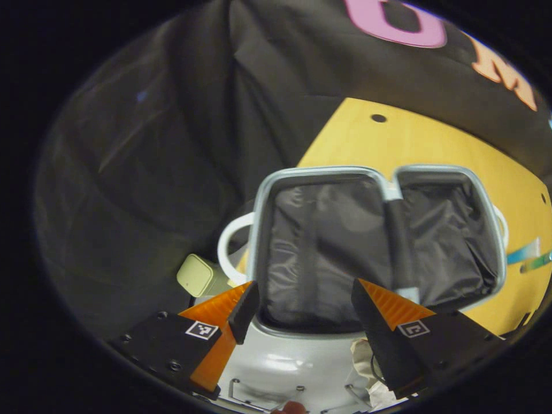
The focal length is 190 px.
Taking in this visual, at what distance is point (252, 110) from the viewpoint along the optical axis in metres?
0.661

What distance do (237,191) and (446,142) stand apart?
0.912m

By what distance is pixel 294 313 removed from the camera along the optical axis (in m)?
0.221

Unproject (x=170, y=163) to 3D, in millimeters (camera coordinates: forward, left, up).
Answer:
(525, 355, 163)

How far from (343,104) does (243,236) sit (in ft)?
3.128

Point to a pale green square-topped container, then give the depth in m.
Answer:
(198, 276), 0.792 m

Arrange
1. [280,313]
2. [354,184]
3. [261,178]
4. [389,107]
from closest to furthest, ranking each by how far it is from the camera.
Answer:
[280,313] < [354,184] < [389,107] < [261,178]

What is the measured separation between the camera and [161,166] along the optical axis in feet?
1.640

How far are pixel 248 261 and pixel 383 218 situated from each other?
0.220 m

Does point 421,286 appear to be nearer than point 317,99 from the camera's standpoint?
Yes

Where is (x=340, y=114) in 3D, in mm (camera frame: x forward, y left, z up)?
(499, -196, 342)

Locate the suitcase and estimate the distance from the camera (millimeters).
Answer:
(379,190), 274 millimeters

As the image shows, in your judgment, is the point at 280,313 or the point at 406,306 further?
the point at 280,313

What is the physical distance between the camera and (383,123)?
439 millimetres

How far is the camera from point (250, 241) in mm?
269

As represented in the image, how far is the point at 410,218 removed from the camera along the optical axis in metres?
0.268

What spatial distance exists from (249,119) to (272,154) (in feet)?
0.893

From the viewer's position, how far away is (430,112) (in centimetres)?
38.2

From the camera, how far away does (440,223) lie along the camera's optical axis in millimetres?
245
